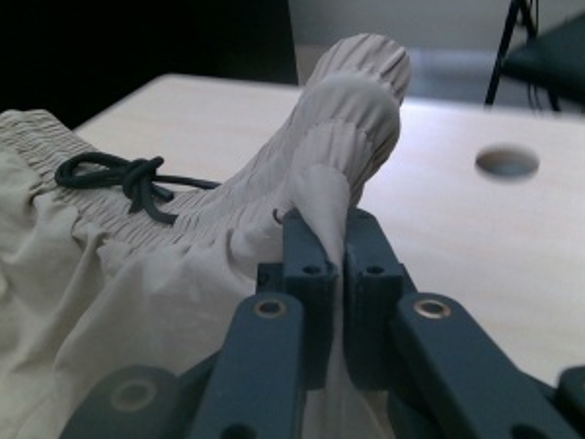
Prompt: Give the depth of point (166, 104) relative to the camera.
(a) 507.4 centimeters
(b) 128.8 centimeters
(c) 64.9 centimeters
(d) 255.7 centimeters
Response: c

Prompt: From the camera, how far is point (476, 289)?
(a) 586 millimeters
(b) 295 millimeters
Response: b

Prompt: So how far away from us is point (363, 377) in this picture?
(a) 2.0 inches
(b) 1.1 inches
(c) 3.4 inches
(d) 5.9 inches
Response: c

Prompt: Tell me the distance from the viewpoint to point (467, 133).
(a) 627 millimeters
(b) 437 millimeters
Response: b

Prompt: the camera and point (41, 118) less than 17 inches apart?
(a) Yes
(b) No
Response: a

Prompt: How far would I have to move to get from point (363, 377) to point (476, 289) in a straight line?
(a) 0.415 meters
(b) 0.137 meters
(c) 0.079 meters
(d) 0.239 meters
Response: d

